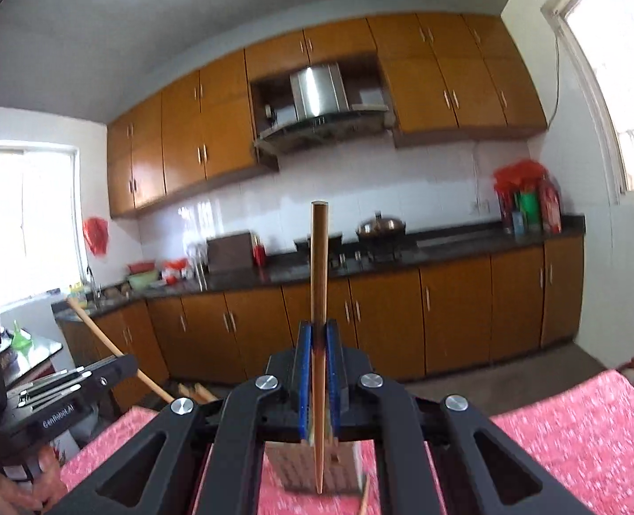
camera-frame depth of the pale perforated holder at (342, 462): It's roughly 0.28 meters from the lens.
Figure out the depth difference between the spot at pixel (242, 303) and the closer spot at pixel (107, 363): Around 1.46 meters deeper.
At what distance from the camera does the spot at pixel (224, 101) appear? Its depth is about 1.66 meters.
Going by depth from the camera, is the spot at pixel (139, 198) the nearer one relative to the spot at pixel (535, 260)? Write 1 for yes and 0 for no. 0
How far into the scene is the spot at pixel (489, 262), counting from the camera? 1.27 meters from the camera.
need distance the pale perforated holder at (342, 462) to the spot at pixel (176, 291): 1.79 meters or so.
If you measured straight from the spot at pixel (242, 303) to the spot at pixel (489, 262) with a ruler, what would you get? Straight line: 1.44 meters.
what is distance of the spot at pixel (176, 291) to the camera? About 1.75 meters.
